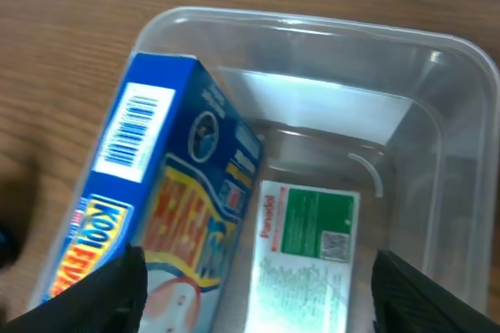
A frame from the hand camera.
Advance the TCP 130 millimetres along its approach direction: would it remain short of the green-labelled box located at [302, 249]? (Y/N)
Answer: N
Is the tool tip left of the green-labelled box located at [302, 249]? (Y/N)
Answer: Y
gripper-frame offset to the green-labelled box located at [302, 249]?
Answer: right: 22 millimetres, down: 39 millimetres, forward: 58 millimetres
